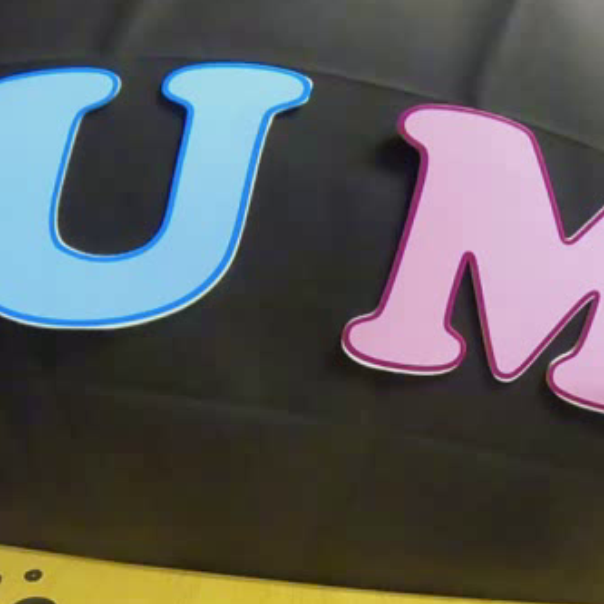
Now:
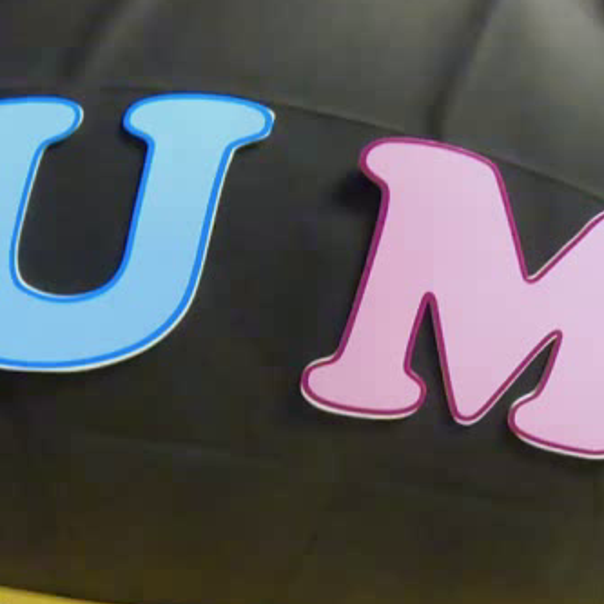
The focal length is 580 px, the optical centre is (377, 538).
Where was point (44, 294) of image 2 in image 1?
[84, 254]
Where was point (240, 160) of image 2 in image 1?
[279, 125]
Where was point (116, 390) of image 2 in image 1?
[158, 348]
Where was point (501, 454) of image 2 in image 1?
[539, 411]
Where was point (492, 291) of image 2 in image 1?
[530, 251]
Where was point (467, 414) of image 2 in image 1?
[506, 371]
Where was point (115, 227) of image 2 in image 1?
[156, 189]
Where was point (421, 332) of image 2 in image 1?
[461, 290]
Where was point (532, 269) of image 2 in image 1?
[569, 231]
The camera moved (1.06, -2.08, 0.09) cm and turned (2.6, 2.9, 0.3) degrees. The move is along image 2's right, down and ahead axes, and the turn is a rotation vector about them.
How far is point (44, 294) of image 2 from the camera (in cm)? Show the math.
Same point in image 1: (84, 254)
Lens distortion: too large to triangulate
Estimated depth ≈ 38.8 cm
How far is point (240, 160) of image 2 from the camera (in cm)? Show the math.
Same point in image 1: (279, 125)
Lens distortion: too large to triangulate
Estimated depth ≈ 37.5 cm
